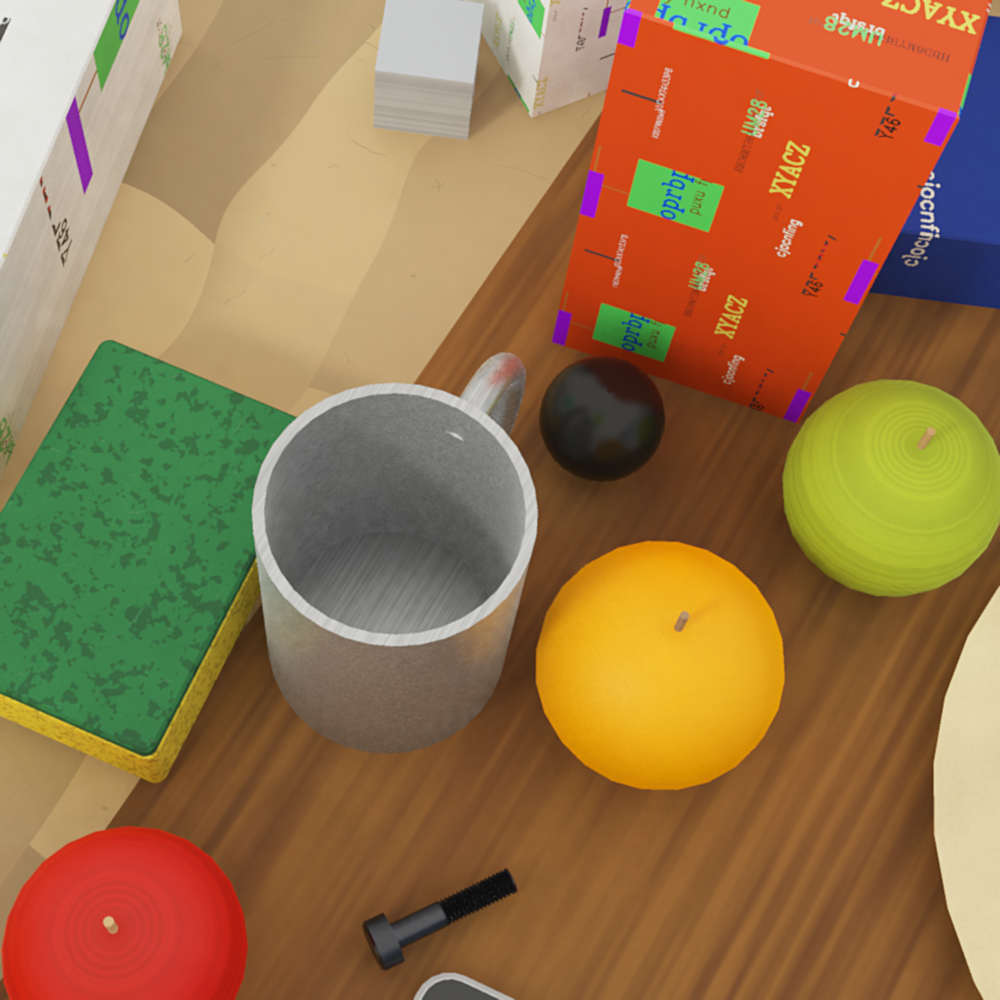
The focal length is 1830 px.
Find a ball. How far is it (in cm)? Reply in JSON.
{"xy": [602, 418], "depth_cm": 55.7}
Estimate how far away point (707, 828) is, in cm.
54.8
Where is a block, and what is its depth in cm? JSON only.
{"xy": [427, 66], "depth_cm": 60.9}
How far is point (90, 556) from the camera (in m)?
0.528
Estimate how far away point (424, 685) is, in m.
0.491
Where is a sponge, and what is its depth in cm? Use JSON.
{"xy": [131, 558], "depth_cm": 52.9}
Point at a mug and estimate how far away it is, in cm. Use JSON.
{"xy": [395, 556], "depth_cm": 57.0}
